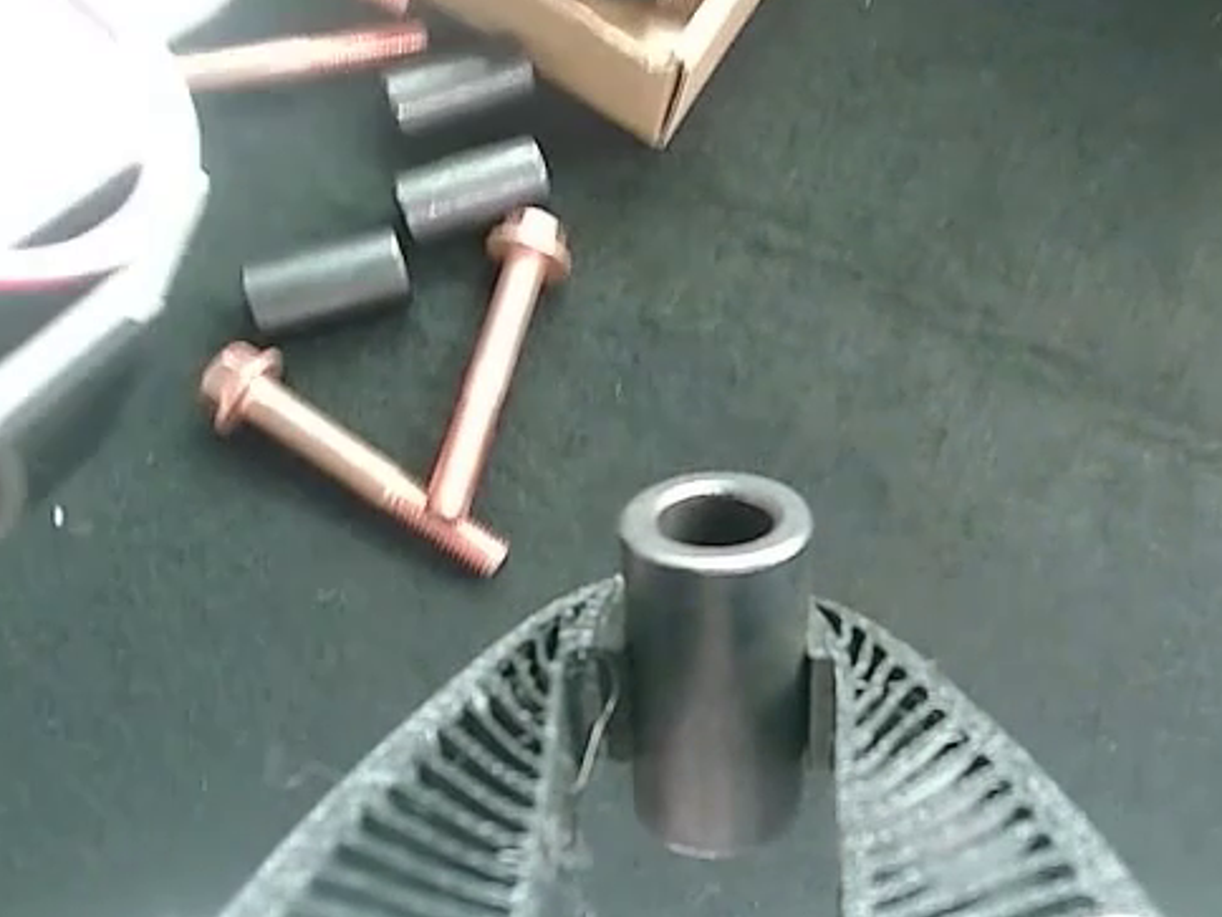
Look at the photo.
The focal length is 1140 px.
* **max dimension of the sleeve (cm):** 4.3
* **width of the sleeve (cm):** 2.0
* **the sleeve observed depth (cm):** 11.9
